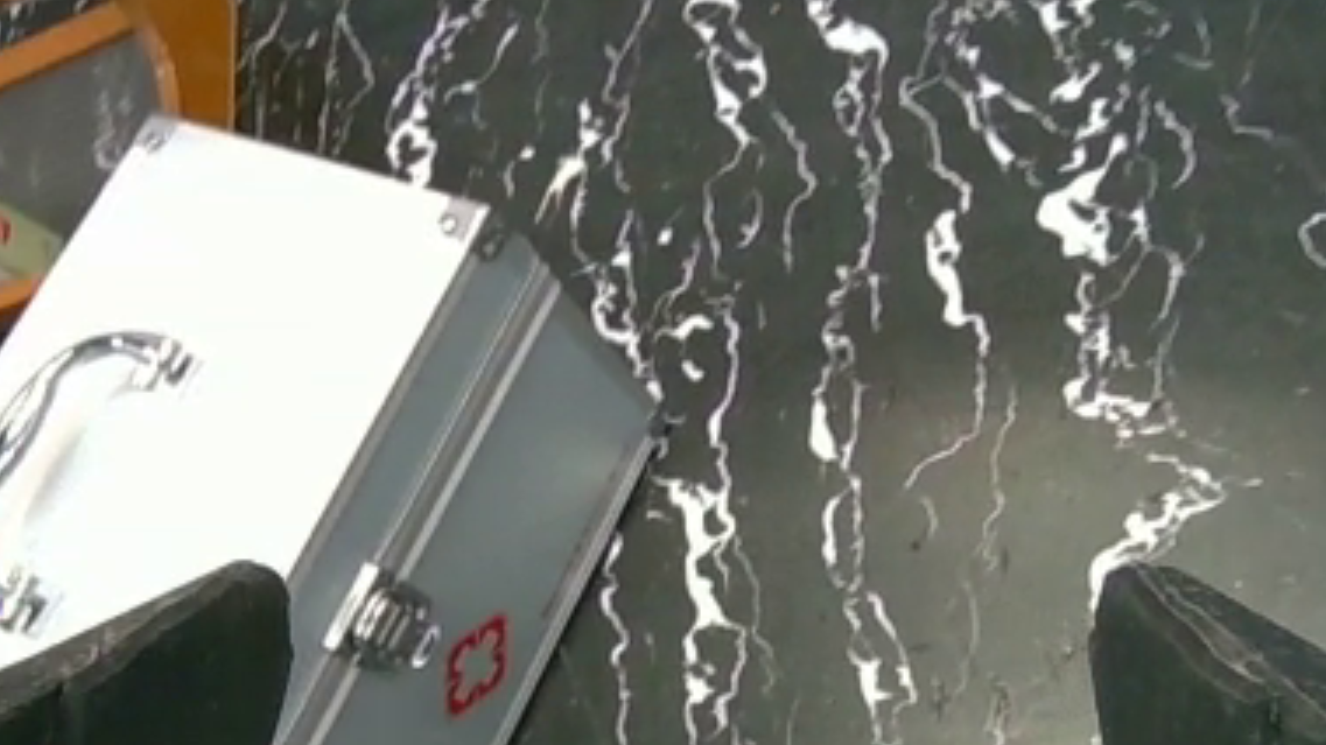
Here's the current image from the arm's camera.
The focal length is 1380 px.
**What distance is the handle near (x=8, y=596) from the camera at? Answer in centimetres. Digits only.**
41.1

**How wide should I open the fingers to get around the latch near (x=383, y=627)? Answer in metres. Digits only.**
0.029

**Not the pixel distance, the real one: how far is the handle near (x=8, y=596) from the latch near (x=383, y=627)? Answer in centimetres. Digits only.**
11.2

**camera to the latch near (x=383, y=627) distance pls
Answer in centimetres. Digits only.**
42.1

